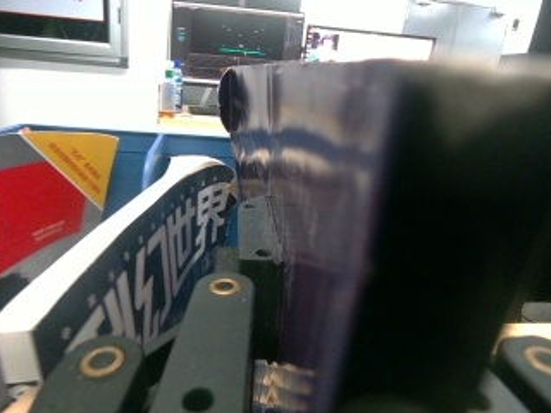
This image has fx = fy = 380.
Depth of pixel (x=205, y=76) from the viewer, in cm? 173 cm.
how far is it pixel (x=205, y=76) to pixel (x=212, y=83)
(Unit: cm) 4 cm.
Answer this for the image: pixel (x=202, y=80) closer to the camera than pixel (x=52, y=353)? Reply YES or NO. NO.
